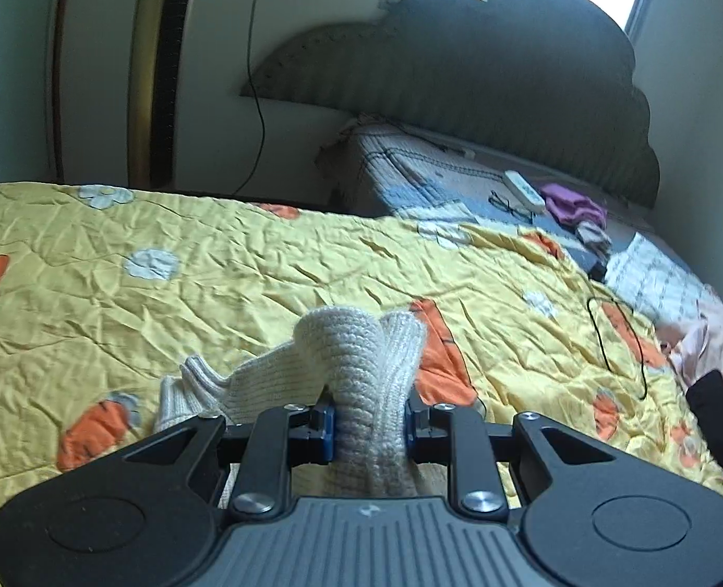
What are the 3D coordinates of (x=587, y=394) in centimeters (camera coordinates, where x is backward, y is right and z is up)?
(-45.1, 30.4, -13.6)

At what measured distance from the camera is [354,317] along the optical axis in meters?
0.13

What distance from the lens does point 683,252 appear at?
5.233ft

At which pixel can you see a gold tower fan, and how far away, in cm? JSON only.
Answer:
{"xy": [163, 63], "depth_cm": 66.5}

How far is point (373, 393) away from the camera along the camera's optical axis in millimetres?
115

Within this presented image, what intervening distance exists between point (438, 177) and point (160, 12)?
0.80 metres

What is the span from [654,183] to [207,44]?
7.390 ft

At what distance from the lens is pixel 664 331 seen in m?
0.69

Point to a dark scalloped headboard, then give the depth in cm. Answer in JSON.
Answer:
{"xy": [478, 73], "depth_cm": 120.8}

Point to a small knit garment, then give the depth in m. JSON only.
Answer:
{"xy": [358, 365], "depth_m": 0.123}

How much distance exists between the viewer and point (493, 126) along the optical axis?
136.8 cm

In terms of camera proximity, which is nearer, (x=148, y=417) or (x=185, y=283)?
(x=148, y=417)

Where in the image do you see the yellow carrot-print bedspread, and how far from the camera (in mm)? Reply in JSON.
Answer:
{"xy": [217, 282], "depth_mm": 449}

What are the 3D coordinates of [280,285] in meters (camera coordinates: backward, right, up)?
(-0.473, -0.099, 0.010)

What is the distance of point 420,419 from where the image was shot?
0.10m

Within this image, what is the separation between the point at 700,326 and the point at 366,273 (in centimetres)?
82.4

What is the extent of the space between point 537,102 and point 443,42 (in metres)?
0.47

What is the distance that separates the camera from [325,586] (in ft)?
0.14

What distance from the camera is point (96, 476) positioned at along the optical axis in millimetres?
59

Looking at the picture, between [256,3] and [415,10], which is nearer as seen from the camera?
[256,3]

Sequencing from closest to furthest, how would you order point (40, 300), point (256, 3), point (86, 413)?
1. point (86, 413)
2. point (40, 300)
3. point (256, 3)

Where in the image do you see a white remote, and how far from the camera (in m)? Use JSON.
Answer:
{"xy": [523, 191], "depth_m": 1.067}
